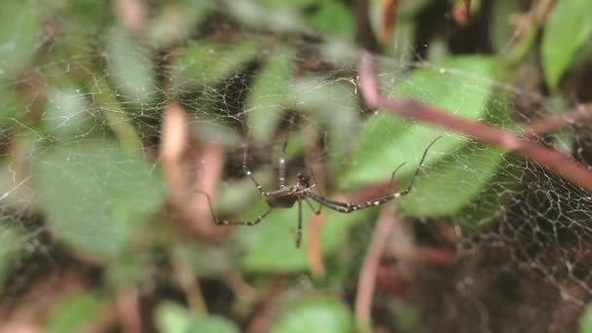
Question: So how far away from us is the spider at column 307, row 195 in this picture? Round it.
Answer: 0.19 meters.

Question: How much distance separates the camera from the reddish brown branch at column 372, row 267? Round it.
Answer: 0.20 meters.

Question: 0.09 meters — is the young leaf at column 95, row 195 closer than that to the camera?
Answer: Nope.

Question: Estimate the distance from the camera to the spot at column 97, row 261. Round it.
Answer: 0.22 meters.

